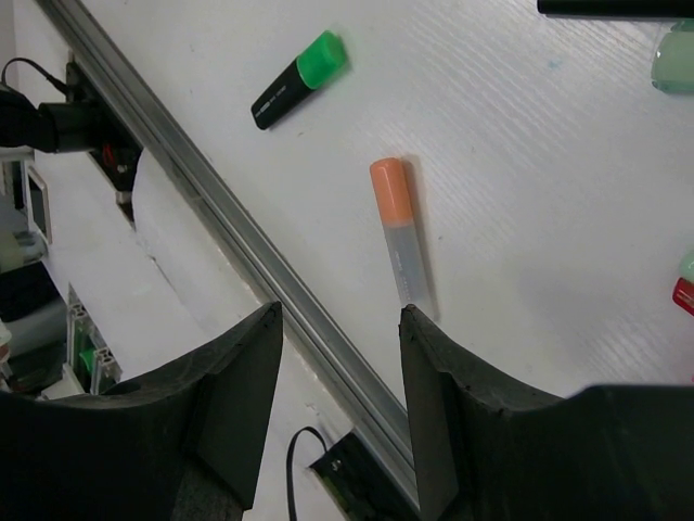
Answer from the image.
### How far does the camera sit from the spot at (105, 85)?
Around 54 cm

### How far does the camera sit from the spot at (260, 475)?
Around 55 cm

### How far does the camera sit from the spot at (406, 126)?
Around 28 cm

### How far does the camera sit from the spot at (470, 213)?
Around 27 cm

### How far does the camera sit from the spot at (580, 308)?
Around 24 cm

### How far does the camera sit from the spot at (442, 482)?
Around 7 cm

